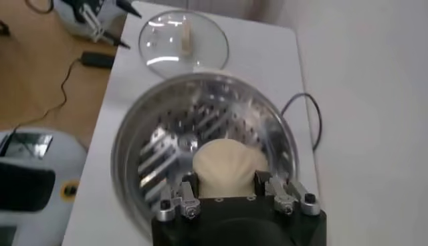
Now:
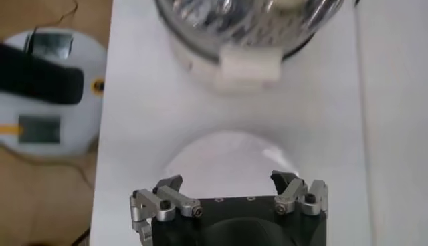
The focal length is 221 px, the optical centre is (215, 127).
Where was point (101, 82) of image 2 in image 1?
[73, 187]
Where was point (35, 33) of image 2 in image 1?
[15, 132]
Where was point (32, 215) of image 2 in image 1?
out of view
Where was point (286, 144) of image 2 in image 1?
out of view
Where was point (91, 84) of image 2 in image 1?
[62, 188]
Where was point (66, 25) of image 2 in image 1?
[50, 119]
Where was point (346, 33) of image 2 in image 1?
[305, 170]
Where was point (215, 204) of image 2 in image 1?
on the gripper
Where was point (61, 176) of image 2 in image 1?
out of view
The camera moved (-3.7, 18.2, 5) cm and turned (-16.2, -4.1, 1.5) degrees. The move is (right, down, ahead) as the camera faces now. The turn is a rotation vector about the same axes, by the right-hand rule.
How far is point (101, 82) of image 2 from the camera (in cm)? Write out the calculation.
Match in image 1: (73, 187)
Lens distortion: small
Corrected for the turn = (73, 187) rotated by (16.2, 4.1, -1.5) degrees = (100, 125)
Shift in y = 125 - 82 = 43 px
Pixels from centre = 125 - 127 = -2 px
Depth = (focal length * move down - pixels from centre * move ahead) / shift = (221 * 18.2 - (-2) * 5) / 43 = (4022.2 - (-10)) / 43 = 4032.2 / 43 = 93.8 cm
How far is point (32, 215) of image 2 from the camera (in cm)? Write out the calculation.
Match in image 1: out of view, so can't triangulate
Estimated depth: about 101.8 cm
